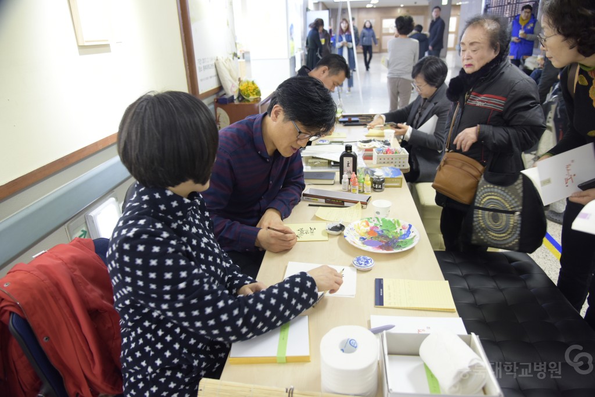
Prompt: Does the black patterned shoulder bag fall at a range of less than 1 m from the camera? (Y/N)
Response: N

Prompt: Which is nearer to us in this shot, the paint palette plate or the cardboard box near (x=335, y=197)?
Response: The paint palette plate

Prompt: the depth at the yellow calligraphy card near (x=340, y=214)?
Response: 1.85 m

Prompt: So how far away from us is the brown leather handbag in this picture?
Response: 2.00 m

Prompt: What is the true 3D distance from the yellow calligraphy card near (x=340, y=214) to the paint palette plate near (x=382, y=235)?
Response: 0.24 m

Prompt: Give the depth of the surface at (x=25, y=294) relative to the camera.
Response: 1.16 m

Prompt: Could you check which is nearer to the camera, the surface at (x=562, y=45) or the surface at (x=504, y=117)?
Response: The surface at (x=562, y=45)

